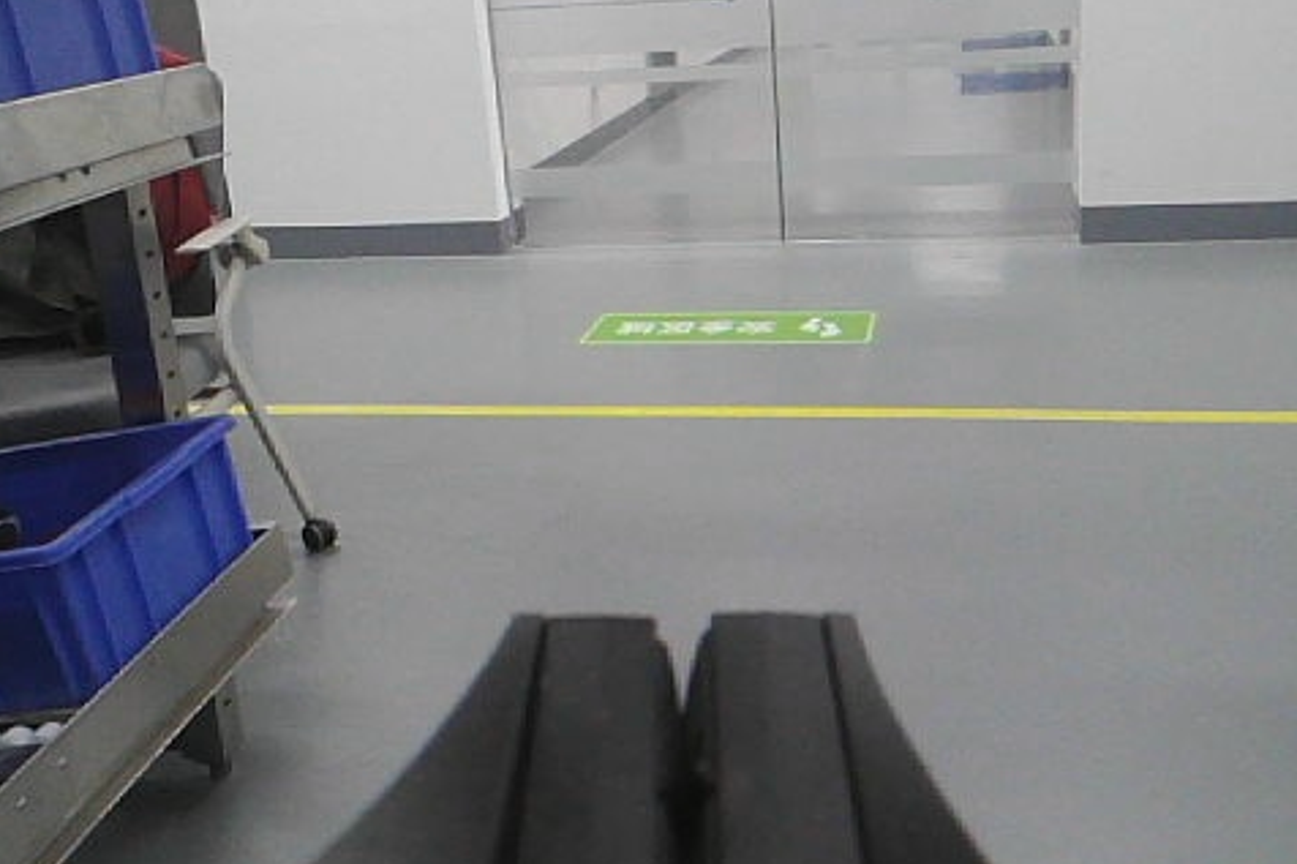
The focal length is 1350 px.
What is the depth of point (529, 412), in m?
2.895
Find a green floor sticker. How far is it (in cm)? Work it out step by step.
Position in the image: (685, 325)
Edge pixels: (592, 327), (873, 327)
Apparent size = 873 - 592 = 281 px
Actual size ≈ 71.5 cm
Distance = focal length * actual size / apparent size = 1350 * 71.5 / 281 = 343.5 cm
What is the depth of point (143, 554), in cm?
142.0
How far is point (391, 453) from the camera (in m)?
2.709
